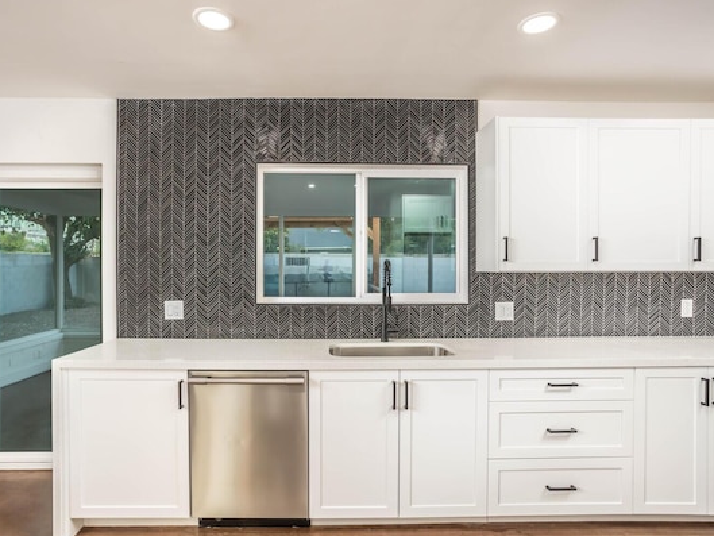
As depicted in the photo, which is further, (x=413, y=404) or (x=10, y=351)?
(x=10, y=351)

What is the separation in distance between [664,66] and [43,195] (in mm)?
3766

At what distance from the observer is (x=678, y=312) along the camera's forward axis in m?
2.81

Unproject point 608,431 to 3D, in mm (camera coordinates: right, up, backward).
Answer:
(1233, -808, -2123)

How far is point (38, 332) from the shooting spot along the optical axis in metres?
2.64

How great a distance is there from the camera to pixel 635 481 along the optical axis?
2.13 meters

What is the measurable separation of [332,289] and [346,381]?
82 centimetres

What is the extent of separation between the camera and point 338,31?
6.31ft

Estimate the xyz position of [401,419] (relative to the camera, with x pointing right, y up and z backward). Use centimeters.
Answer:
(21, -74, -203)

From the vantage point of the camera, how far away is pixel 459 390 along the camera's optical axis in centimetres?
206

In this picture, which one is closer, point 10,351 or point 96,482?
point 96,482

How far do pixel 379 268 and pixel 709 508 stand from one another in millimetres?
2071

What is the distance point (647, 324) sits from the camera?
279 centimetres

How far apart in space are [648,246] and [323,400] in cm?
203

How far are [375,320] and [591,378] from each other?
47.2 inches

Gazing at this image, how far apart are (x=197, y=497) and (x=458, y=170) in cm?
239

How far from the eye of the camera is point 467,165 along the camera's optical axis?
2.75m

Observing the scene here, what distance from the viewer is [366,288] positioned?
8.93 feet

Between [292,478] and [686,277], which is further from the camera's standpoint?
[686,277]

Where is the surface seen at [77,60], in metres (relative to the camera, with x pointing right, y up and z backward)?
(-1.45, 1.07, -2.09)

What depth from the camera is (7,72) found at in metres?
2.18
